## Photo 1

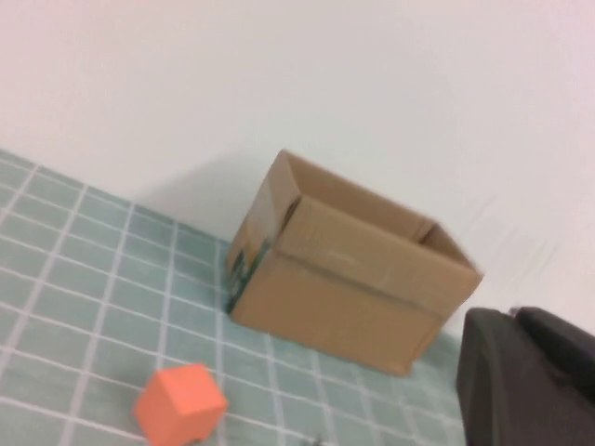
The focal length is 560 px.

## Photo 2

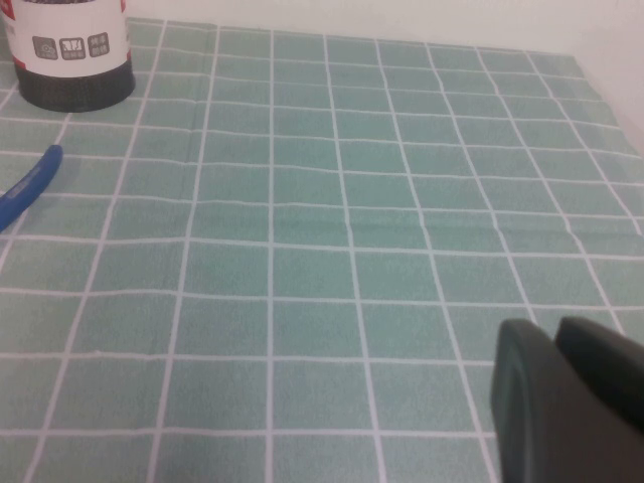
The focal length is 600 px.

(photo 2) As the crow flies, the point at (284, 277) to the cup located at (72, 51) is 20.9 cm.
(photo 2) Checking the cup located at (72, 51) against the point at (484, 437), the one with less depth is the point at (484, 437).
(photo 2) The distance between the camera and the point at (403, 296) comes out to 32.5 cm.
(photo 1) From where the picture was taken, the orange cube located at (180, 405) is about 33.1 cm away.
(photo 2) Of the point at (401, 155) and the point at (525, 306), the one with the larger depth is the point at (401, 155).
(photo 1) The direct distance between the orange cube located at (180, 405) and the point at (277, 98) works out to 34.3 cm.
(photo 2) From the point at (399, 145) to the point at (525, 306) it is 16.1 cm.
